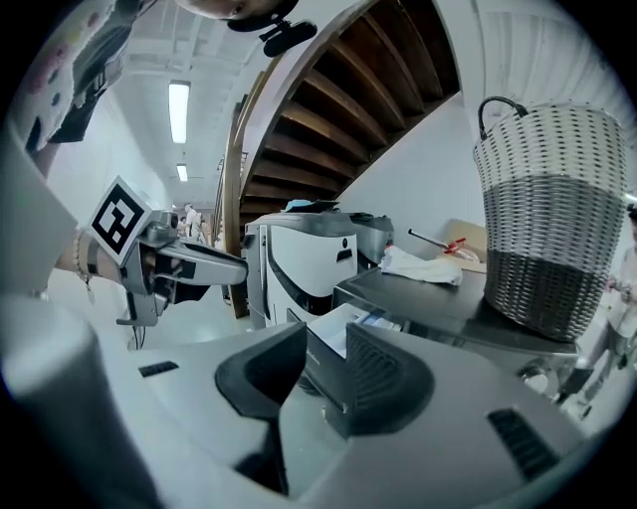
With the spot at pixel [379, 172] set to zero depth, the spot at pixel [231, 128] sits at -0.5 m.
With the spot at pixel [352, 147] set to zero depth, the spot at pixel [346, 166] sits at 0.3 m.
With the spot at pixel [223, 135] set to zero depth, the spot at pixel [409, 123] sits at -0.6 m.
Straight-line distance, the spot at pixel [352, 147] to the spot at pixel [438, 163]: 0.9 m.
